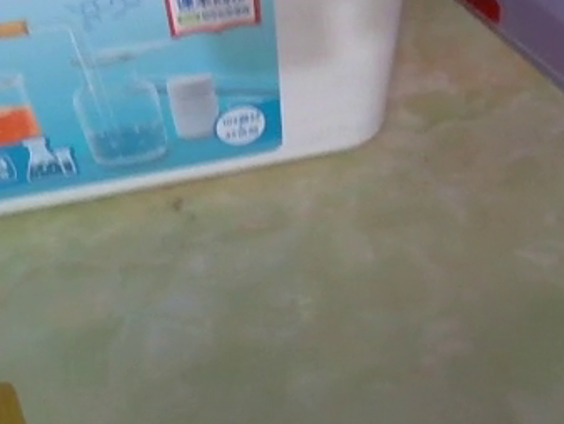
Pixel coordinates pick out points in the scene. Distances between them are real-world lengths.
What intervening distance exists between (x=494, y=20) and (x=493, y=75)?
15.1 cm

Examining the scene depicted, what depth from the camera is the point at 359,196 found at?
25.9 cm

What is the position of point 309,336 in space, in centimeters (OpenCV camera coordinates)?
(0.9, 4.0, 21.7)

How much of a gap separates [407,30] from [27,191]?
20.9 cm

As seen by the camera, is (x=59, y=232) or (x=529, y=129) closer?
(x=59, y=232)

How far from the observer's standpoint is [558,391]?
0.196m

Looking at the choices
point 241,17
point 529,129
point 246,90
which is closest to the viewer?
point 241,17

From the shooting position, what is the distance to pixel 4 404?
0.097 m

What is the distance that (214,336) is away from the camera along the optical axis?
0.220m

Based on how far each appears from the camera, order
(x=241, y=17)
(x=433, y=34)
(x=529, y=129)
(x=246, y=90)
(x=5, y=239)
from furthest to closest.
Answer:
(x=433, y=34) → (x=529, y=129) → (x=5, y=239) → (x=246, y=90) → (x=241, y=17)

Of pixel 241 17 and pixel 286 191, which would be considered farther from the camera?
pixel 286 191

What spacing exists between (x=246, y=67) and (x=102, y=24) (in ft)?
0.164

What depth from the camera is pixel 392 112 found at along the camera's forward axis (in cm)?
29.5

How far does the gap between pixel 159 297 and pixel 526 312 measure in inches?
4.93

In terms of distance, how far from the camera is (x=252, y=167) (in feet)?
0.874

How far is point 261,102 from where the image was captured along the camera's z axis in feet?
0.784

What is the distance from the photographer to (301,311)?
0.224m

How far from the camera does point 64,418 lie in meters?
0.204

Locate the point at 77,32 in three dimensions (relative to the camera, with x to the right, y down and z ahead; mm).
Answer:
(-63, -55, 201)

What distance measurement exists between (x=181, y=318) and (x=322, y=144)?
0.090 metres

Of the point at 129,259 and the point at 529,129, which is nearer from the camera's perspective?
the point at 129,259

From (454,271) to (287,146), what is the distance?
0.082 m

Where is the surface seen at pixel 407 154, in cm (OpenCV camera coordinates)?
(5.4, -2.5, 27.5)
